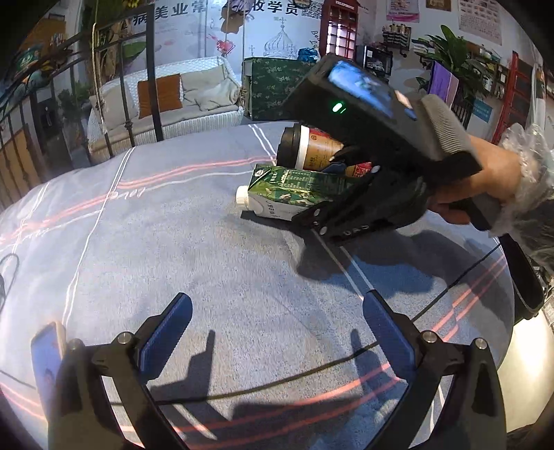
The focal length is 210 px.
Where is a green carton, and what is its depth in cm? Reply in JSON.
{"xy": [294, 194], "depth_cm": 20.5}
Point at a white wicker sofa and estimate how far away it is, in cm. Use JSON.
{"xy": [196, 122], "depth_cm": 111.4}
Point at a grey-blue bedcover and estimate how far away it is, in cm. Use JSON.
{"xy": [208, 249], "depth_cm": 20.4}
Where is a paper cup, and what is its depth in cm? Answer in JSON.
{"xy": [312, 149], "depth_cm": 24.9}
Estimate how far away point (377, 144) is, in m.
0.09
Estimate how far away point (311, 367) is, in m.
0.13
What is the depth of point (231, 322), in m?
0.15
